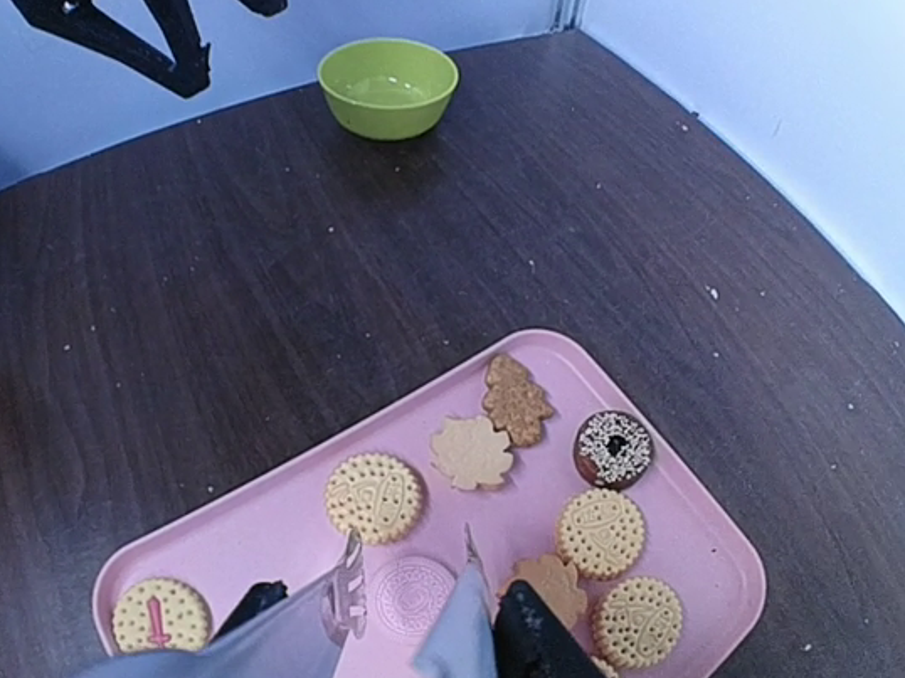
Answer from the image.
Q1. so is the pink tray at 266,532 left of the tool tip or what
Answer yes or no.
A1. Yes.

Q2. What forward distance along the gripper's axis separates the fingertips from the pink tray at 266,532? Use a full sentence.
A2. The fingertips would come level with the pink tray at 266,532 after a forward move of 0.137 meters.

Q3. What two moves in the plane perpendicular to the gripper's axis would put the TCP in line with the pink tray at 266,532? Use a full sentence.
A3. The alignment correction needed for the pink tray at 266,532 in the tool frame is 0.060 meters left and 0.128 meters down.

